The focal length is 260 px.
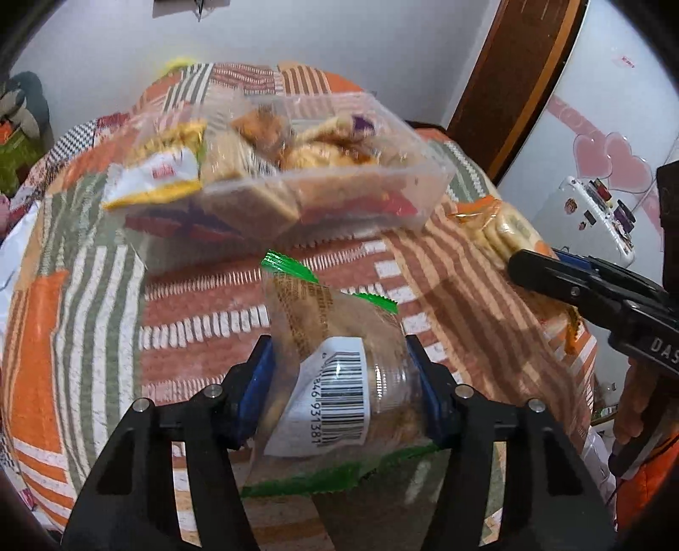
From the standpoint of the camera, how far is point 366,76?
1429 mm

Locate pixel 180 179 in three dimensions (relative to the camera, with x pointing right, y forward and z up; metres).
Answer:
(-0.090, 0.120, 0.053)

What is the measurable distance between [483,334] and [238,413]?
181 millimetres

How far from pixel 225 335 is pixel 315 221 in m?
0.104

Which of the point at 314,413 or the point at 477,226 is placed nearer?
the point at 314,413

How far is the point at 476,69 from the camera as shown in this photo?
143.1 centimetres

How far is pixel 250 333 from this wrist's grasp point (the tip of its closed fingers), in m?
0.059

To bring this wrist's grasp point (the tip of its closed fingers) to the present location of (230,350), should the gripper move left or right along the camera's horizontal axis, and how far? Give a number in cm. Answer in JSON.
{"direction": "left", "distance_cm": 6.6}

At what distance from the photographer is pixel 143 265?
17.0 cm

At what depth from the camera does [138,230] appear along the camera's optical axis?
0.418 ft

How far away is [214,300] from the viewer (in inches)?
6.34

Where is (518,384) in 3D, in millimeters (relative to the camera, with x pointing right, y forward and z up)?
(137, 153, -85)

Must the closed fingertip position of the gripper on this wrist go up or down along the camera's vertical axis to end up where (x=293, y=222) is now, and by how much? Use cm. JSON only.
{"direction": "up", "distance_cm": 7.2}

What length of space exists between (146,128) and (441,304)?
0.305m

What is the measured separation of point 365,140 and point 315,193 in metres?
0.085

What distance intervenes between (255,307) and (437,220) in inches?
8.24

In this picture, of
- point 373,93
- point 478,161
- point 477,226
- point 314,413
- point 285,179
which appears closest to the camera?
point 314,413

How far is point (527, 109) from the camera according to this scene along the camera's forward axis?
81.9cm

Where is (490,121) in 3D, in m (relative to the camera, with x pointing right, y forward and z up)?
(1.183, 1.546, 1.207)

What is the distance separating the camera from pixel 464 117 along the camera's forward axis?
69.26 inches

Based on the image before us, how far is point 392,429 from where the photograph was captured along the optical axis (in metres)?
0.074

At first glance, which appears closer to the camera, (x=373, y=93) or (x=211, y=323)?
(x=211, y=323)

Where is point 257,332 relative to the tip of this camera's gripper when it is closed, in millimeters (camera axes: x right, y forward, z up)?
(-51, 22, -1)

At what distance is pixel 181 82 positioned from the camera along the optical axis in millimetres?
406

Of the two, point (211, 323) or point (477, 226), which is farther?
point (211, 323)

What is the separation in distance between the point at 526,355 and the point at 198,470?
232 millimetres

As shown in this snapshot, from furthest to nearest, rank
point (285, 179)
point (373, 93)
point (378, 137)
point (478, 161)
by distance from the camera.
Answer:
point (478, 161)
point (373, 93)
point (378, 137)
point (285, 179)
